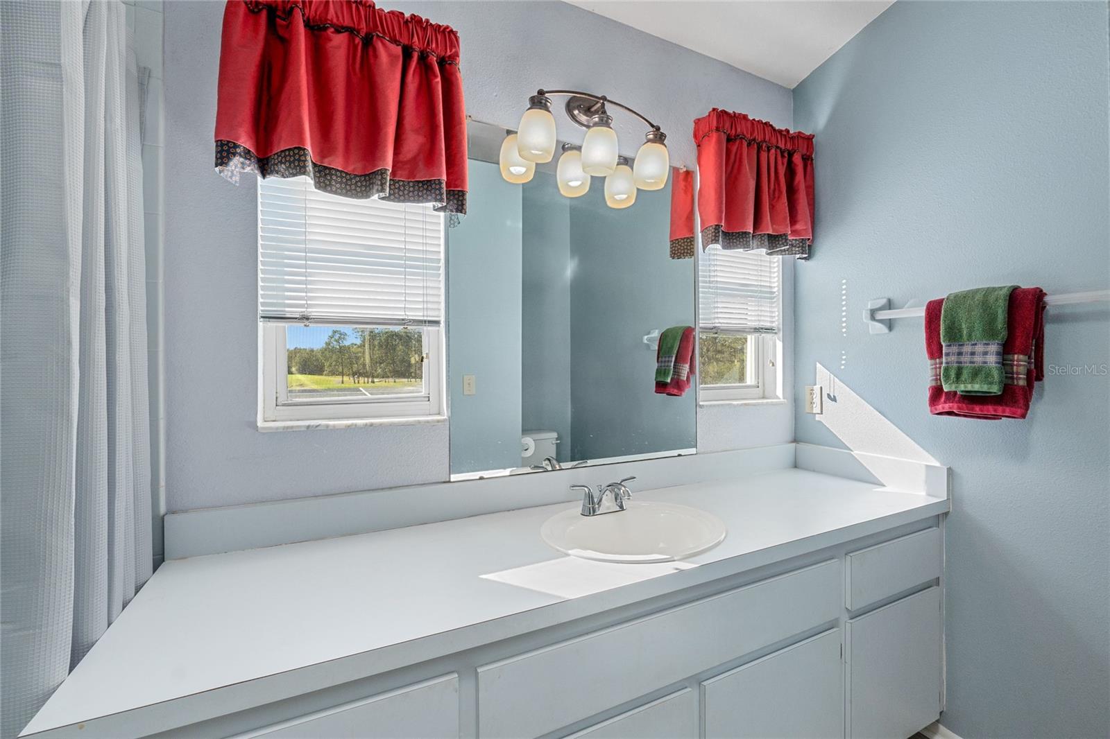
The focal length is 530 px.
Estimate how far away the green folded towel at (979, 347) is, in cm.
152.8
